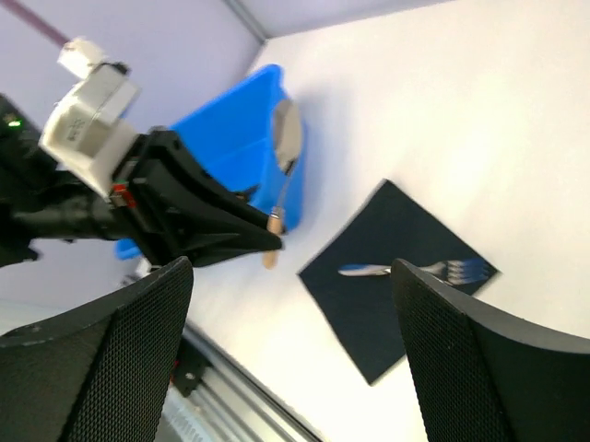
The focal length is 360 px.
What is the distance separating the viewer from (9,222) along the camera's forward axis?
0.279 m

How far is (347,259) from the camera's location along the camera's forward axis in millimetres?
515

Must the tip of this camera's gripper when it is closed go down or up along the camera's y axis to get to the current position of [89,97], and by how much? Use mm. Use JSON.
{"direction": "up", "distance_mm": 85}

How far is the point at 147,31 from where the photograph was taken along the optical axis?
79.1 centimetres

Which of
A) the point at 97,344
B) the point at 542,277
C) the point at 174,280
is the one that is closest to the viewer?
the point at 97,344

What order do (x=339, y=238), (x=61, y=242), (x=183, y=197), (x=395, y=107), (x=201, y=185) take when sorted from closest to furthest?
(x=183, y=197) → (x=201, y=185) → (x=339, y=238) → (x=395, y=107) → (x=61, y=242)

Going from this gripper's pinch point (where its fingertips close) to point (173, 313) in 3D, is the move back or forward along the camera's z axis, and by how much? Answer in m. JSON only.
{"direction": "back", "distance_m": 0.024}

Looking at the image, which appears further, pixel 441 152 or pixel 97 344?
pixel 441 152

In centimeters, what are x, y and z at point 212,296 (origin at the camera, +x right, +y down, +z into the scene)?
(-15.4, 14.0, 66.1)

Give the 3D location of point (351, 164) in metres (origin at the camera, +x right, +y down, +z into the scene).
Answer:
(0.090, -0.091, 0.586)

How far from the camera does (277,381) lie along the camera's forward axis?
50.4cm

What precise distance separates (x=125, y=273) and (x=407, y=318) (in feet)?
2.926

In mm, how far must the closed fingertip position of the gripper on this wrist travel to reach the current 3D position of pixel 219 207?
144

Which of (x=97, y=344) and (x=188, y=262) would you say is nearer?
(x=97, y=344)

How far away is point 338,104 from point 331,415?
51.1cm

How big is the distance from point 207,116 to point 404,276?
68.5 cm

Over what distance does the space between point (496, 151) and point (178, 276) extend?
444mm

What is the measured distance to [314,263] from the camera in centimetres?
54.7

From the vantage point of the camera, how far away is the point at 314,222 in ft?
1.912

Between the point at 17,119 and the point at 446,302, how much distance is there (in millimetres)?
280

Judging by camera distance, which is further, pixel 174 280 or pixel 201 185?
pixel 201 185

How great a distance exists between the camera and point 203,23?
873 millimetres

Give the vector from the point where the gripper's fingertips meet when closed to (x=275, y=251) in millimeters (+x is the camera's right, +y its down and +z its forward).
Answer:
(-14, 7, 141)

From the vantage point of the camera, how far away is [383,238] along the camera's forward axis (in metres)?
0.492

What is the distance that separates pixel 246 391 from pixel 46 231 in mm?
364

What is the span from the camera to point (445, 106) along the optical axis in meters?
0.522

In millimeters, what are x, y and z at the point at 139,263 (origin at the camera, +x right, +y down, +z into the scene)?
(-393, 108, 901)
